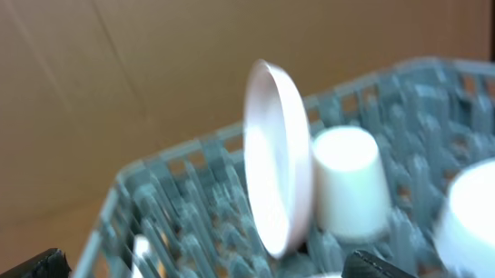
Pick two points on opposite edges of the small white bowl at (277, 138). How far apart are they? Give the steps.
True span ≈ 16.4 cm
Edges: (270, 64), (286, 252)
Span in pixels = √((286 − 270)² + (252 − 64)²) = 189 px
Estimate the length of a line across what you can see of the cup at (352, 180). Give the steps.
True span ≈ 11.0 cm
Edges: (349, 126), (356, 242)
Span in pixels = √((356 − 349)² + (242 − 126)²) = 116 px
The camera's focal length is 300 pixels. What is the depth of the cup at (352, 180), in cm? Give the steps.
Distance from the camera = focal length × true span / span in pixels = 300 × 11.0 / 116 = 28.4 cm
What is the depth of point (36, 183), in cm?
66.3
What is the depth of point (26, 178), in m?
0.66
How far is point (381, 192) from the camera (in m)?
0.27
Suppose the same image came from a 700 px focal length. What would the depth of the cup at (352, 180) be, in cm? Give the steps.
Distance from the camera = focal length × true span / span in pixels = 700 × 11.0 / 116 = 66.4 cm
